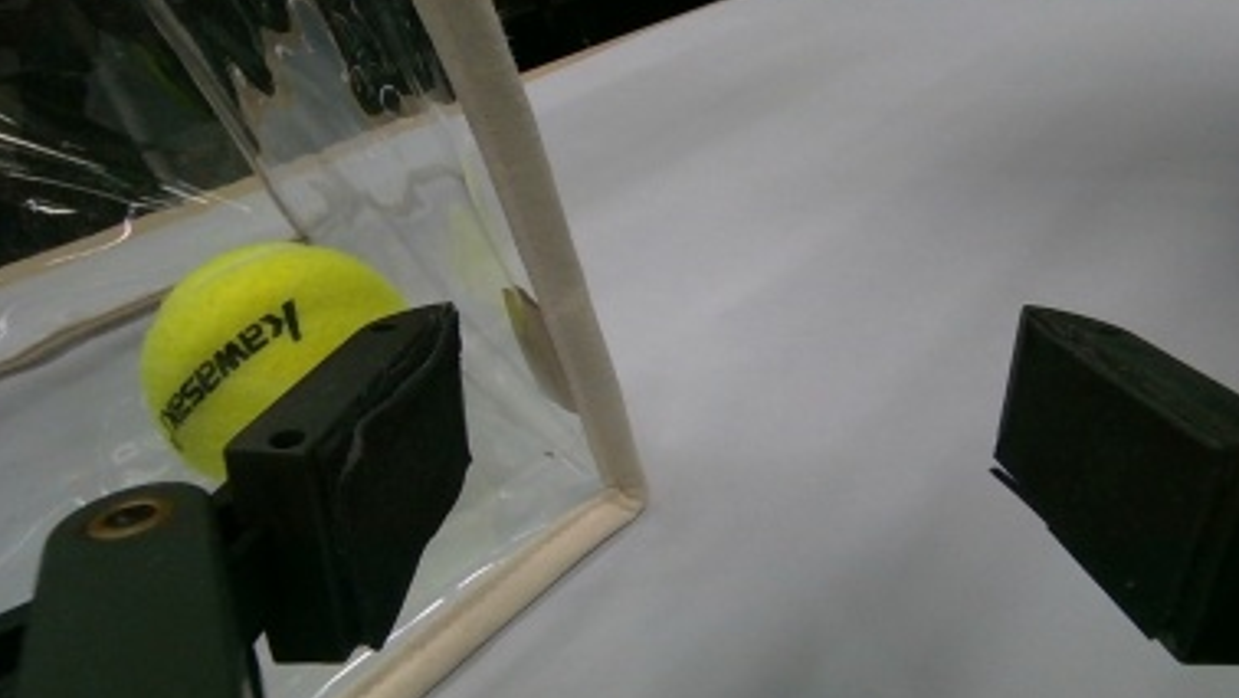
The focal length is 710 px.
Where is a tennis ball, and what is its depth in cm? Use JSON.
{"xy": [273, 303], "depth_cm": 16.6}
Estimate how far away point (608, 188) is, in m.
0.34
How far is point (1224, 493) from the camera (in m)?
0.07
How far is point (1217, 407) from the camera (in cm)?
7.2
